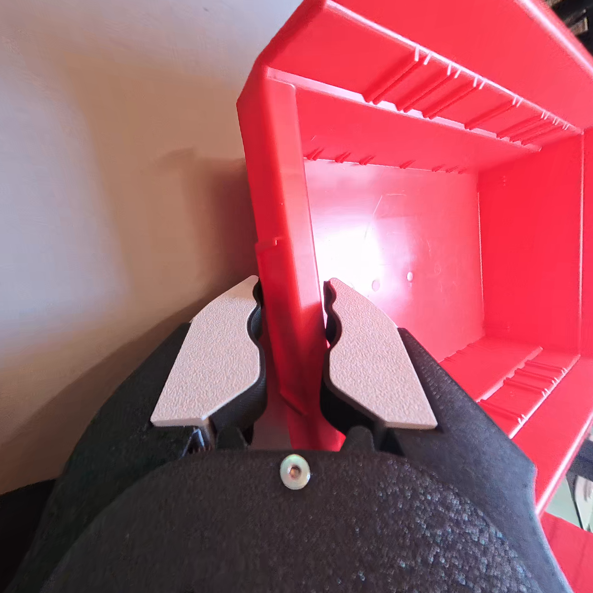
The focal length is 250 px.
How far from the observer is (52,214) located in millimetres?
105

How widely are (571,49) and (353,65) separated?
114 mm

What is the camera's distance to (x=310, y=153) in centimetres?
15.2

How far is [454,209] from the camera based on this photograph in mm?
254

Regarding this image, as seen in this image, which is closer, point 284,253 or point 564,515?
point 284,253

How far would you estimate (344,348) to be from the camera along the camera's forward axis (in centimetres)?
8.4

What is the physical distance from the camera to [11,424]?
10.2cm

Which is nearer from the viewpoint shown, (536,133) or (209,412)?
(209,412)

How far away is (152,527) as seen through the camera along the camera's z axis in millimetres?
43

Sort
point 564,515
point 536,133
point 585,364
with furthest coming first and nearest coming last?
point 564,515
point 585,364
point 536,133

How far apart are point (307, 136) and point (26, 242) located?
0.14m

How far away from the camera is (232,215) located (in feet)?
0.47

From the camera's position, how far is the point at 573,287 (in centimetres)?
23.5

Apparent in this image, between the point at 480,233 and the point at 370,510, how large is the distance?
32.9cm

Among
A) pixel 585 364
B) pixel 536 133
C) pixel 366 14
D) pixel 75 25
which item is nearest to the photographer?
pixel 366 14

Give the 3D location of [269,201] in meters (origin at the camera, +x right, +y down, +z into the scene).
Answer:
(-0.011, -0.039, 0.105)

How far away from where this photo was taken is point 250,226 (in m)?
0.15

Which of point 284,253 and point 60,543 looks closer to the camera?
point 60,543

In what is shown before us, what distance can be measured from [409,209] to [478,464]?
20.4 centimetres

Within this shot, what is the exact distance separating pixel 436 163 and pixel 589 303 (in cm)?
19.0

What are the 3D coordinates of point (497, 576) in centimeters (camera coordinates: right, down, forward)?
(3.0, 4.2, 3.8)

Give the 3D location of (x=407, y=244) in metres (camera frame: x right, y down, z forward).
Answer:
(0.096, -0.045, 0.218)

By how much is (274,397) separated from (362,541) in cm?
12.8
